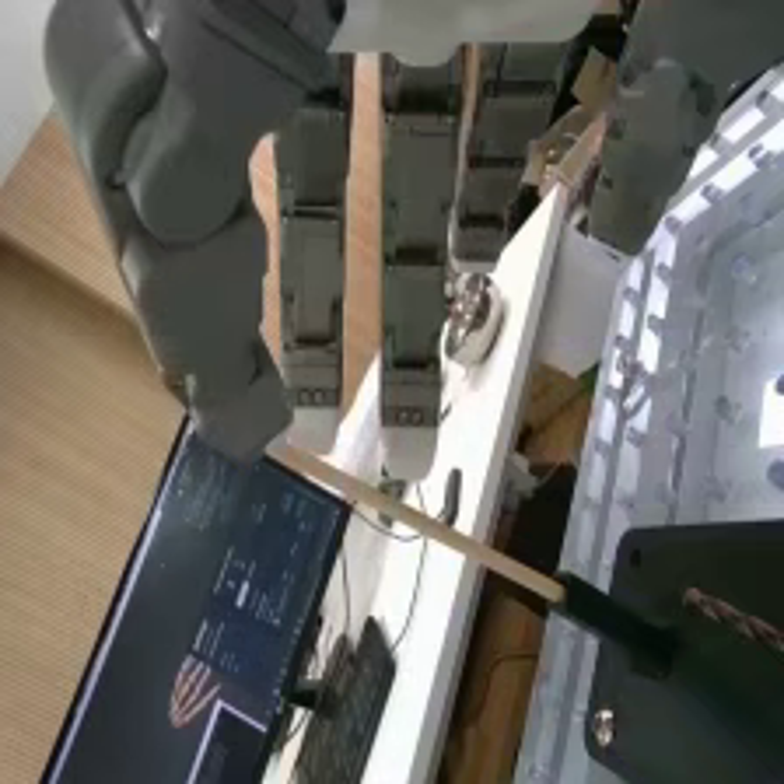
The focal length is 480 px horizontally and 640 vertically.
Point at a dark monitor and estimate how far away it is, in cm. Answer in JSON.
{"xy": [208, 631], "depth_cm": 79.4}
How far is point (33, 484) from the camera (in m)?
2.245
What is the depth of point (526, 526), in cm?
93.6
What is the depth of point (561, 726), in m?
0.218
